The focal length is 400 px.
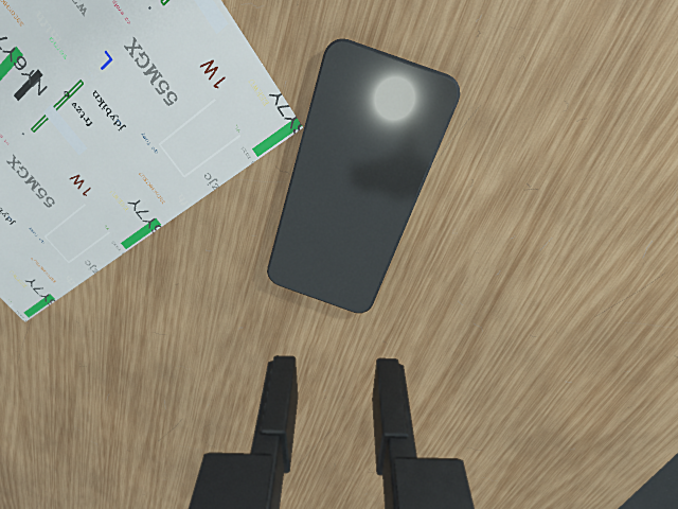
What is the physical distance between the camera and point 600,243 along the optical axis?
241 mm

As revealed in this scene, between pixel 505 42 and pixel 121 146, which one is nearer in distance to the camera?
pixel 505 42

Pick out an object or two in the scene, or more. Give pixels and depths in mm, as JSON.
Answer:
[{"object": "phone", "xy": [358, 172], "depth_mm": 237}]

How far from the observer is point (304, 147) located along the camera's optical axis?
0.236m

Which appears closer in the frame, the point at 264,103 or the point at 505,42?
the point at 505,42

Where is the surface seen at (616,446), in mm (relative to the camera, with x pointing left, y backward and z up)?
(-207, -301, -144)

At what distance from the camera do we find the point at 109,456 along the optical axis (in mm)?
402

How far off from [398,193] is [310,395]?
0.183 meters

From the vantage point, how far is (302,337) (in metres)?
0.304

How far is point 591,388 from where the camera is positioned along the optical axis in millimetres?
284

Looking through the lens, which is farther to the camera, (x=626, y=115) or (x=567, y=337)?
(x=567, y=337)

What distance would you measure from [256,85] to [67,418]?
1.203ft

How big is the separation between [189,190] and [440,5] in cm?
18.4

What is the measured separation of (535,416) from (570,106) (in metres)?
0.219

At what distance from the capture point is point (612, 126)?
0.704 ft

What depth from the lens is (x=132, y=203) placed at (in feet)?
0.914

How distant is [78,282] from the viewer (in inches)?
12.41

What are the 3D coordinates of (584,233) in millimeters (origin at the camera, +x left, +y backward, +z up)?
(-146, -240, 12)
